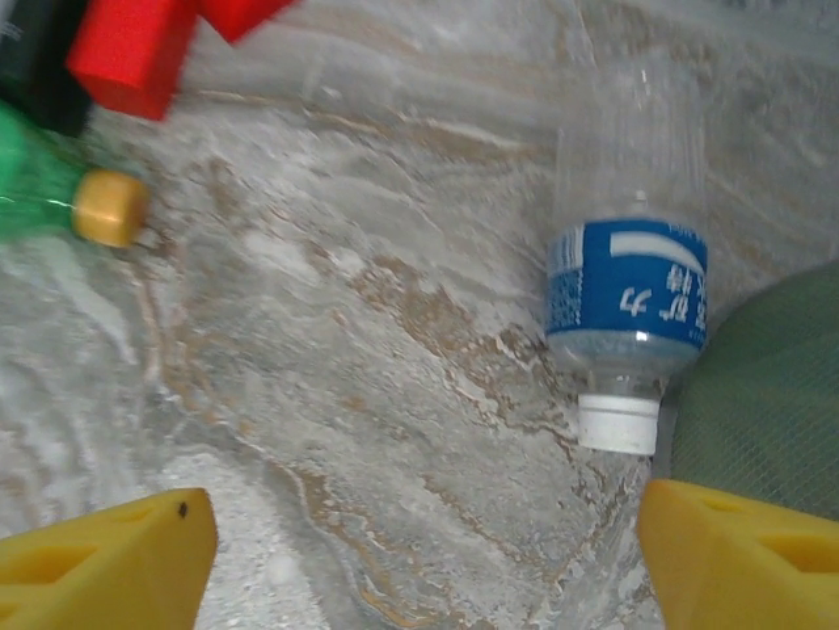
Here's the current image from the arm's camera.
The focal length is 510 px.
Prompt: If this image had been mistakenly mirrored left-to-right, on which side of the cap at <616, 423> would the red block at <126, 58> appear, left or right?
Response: right

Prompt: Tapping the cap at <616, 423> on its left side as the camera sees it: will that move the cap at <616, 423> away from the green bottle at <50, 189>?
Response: yes

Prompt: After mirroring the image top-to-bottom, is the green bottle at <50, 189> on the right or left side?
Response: left

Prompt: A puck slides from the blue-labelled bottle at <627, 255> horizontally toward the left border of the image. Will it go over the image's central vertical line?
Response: yes

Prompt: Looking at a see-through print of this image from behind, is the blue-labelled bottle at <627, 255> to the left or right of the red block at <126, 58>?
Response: left

